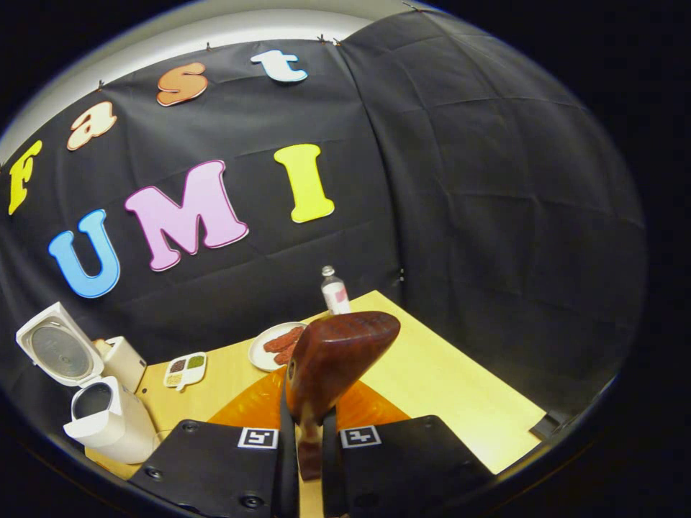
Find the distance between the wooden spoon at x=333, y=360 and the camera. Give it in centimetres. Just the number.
6
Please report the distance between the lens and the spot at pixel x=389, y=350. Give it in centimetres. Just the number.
50
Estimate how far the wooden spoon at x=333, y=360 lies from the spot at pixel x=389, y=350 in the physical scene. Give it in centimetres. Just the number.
50
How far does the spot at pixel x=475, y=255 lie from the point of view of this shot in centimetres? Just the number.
73
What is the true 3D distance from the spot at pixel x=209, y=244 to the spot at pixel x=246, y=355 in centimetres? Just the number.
40
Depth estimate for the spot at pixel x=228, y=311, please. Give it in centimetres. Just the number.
70
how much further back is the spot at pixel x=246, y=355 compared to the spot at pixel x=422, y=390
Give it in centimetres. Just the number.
21
